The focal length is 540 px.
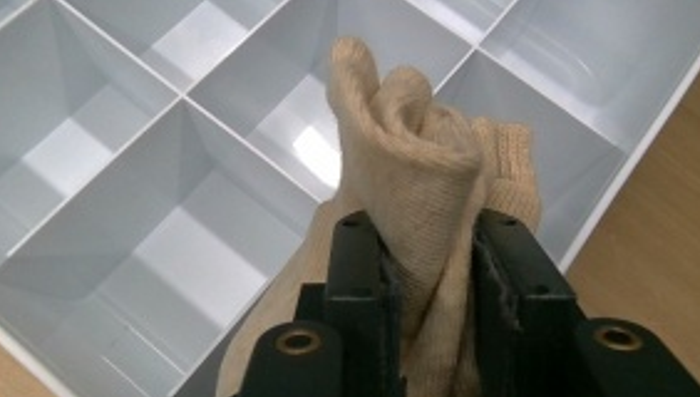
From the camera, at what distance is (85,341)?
202 mm

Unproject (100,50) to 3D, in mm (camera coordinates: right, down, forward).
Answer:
(-90, -53, 201)

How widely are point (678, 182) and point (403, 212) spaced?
20.2cm

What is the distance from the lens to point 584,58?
0.244 meters

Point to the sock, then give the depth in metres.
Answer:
(425,217), 0.085 metres

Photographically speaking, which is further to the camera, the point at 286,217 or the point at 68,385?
the point at 286,217

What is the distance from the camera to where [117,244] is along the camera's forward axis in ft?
0.660

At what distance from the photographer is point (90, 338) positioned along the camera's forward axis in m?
0.203

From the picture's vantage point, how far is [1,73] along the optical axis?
19.1cm

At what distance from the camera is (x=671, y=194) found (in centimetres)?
23.1

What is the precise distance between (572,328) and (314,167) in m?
0.168

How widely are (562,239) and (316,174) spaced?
106 millimetres

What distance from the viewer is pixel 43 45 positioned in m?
0.198

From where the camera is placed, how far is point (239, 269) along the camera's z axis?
21.2 centimetres

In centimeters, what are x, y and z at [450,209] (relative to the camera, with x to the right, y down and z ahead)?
(1.6, 0.2, 8.5)

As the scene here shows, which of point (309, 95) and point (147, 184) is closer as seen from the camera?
point (147, 184)

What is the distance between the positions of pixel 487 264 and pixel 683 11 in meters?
0.173

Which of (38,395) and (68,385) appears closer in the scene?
(68,385)
